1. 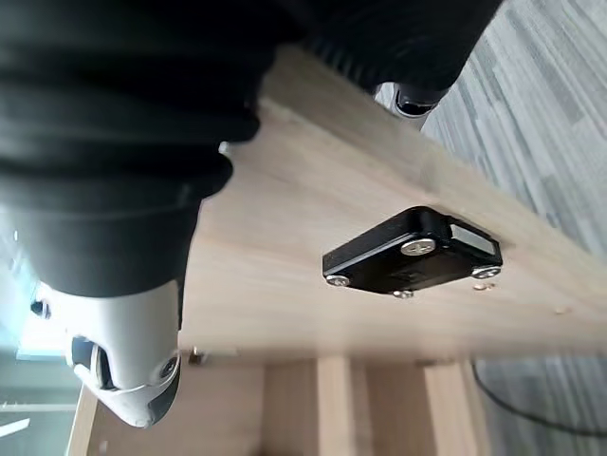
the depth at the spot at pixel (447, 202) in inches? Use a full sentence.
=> The scene depth at the spot at pixel (447, 202) is 3.5 inches.
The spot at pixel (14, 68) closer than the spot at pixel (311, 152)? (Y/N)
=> Y.
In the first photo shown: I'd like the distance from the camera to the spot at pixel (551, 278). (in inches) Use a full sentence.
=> The range from the camera to the spot at pixel (551, 278) is 5.4 inches.
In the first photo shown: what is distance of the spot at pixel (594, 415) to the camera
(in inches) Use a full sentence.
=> In camera coordinates, the spot at pixel (594, 415) has a depth of 22.4 inches.
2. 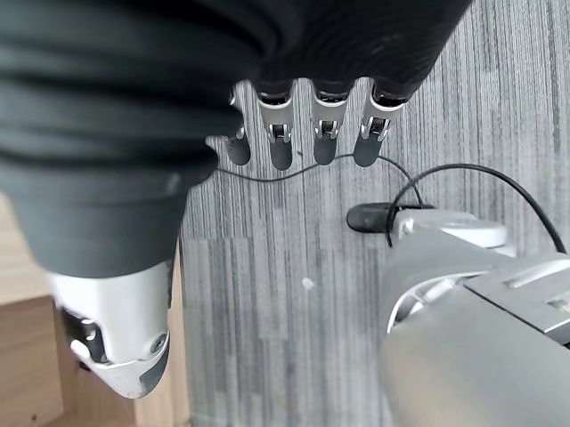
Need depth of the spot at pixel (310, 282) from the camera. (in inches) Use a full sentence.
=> The scene depth at the spot at pixel (310, 282) is 25.9 inches.
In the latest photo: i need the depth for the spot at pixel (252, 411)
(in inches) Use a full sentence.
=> In camera coordinates, the spot at pixel (252, 411) has a depth of 27.9 inches.
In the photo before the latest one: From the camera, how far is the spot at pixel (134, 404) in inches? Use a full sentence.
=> The distance from the camera to the spot at pixel (134, 404) is 3.7 inches.
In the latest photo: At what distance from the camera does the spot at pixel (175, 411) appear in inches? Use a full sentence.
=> The range from the camera to the spot at pixel (175, 411) is 27.5 inches.
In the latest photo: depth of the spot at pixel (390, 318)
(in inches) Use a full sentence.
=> The camera's distance to the spot at pixel (390, 318) comes out to 6.9 inches.
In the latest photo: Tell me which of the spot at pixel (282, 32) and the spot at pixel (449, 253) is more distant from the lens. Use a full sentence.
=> Comparing how far the spot at pixel (282, 32) and the spot at pixel (449, 253) are from the camera, the farther is the spot at pixel (449, 253).
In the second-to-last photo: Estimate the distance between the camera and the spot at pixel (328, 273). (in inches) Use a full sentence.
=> The camera is separated from the spot at pixel (328, 273) by 4.3 inches.
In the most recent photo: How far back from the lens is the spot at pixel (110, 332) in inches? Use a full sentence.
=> The distance between the lens and the spot at pixel (110, 332) is 2.8 inches.
